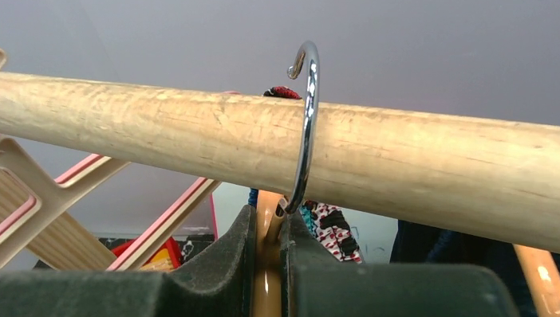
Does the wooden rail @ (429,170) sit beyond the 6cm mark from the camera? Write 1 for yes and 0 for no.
1

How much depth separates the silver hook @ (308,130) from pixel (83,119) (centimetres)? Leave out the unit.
4

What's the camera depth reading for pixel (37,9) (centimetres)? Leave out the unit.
51

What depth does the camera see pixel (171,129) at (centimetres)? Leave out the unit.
10

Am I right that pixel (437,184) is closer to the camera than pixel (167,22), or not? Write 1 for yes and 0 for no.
1

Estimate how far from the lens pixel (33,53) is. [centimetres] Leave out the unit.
56

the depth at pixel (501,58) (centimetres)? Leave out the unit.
45

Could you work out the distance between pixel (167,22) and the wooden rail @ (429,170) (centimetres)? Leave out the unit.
50

